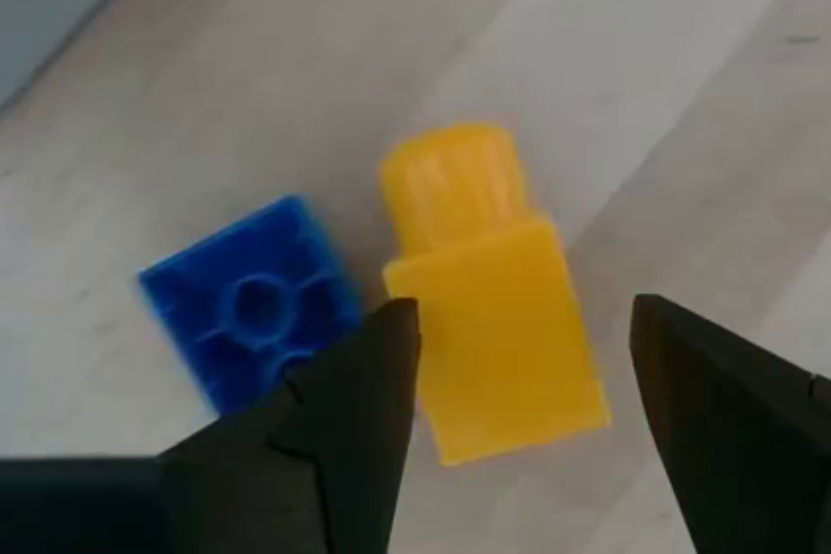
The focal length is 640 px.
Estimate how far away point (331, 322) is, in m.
0.115
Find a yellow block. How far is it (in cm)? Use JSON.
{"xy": [485, 308], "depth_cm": 10.8}
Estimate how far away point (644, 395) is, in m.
0.098
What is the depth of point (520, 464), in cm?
14.2
